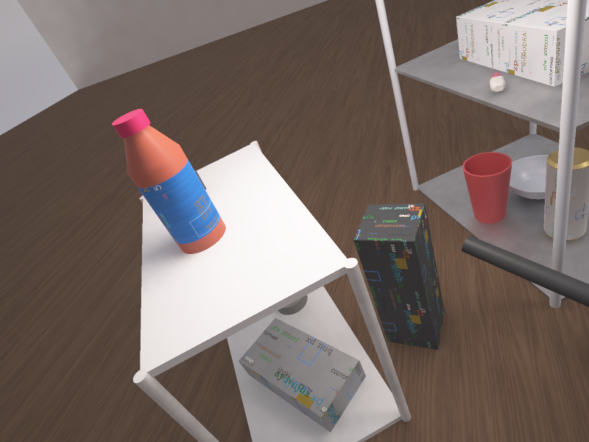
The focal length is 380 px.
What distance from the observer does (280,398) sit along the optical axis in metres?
0.526

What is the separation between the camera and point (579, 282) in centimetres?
38.4

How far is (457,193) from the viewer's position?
73.9 centimetres

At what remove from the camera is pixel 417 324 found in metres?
0.492

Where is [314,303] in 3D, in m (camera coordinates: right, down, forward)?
(0.033, 0.140, 0.640)

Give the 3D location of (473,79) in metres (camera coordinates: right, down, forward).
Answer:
(0.245, -0.194, 0.519)

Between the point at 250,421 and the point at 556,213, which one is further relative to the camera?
the point at 250,421

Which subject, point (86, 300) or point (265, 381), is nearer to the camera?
point (265, 381)

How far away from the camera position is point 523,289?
537mm

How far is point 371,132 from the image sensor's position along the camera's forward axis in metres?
1.081

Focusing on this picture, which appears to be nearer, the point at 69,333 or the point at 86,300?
the point at 69,333

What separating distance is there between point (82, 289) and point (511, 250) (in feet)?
3.133

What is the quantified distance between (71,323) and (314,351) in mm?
630

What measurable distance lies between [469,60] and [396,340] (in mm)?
428

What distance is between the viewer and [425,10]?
6.346ft

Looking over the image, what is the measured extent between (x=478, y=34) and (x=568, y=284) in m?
0.351

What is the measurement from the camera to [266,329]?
0.579 m
